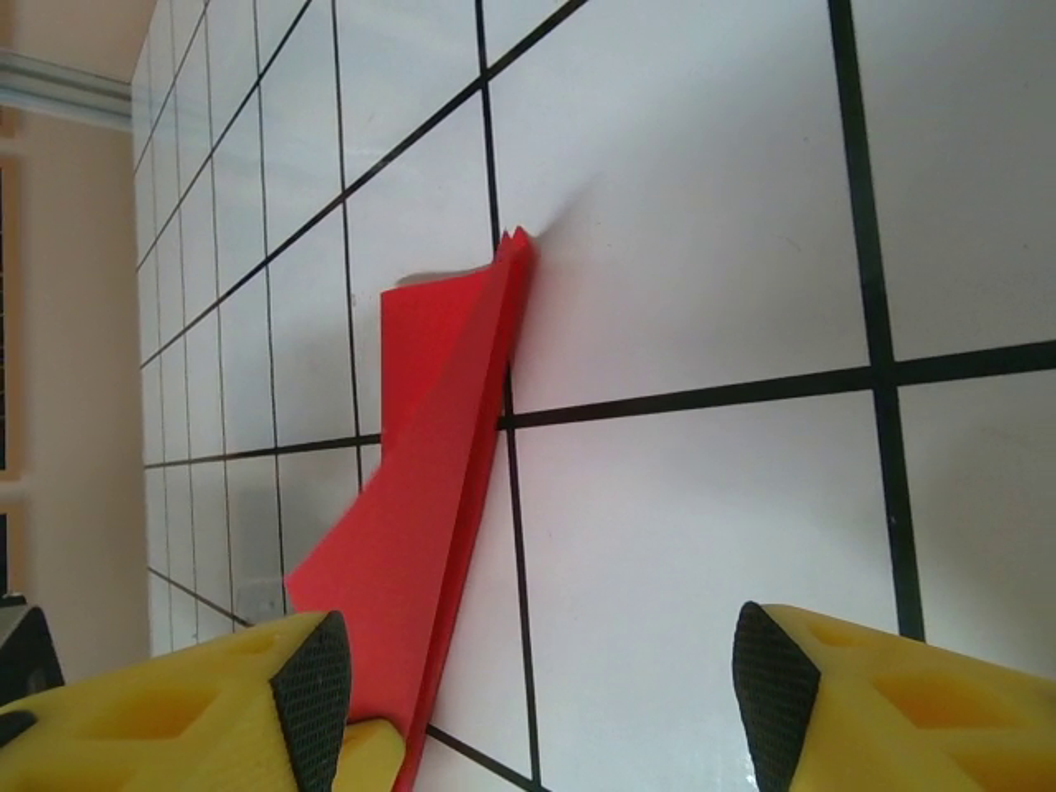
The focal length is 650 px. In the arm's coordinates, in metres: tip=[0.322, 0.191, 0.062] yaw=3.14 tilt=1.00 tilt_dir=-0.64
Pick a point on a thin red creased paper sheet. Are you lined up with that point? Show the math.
Thin red creased paper sheet: at (390, 568)
Where the gripper would land if lowered vertically: (748, 588)
Error right in the picture: about -0.121 m
Error up in the picture: about -0.010 m, ignoring height (the point only appears above the landing spot because of the viewpoint)
Picture right, in the arm's axes = (cos(yaw), sin(yaw)) = (cos(3.14), sin(3.14)) = (-1.000, 0.002)
Picture up, in the arm's axes = (-sin(yaw), cos(yaw)) = (-0.002, -1.000)
Move = error right * picture right + error up * picture up = -0.121 * (-1.000, 0.002) + (-0.010) * (-0.002, -1.000) = (0.121, 0.010) m
Goal = tip + move = (0.322, 0.191) + (0.121, 0.010) = (0.443, 0.201) m
Length of the move = sqrt(0.121^2 + 0.010^2) = 0.121 m
Lined up (within 0.02 m)? 0.121 >= 0.02, so no
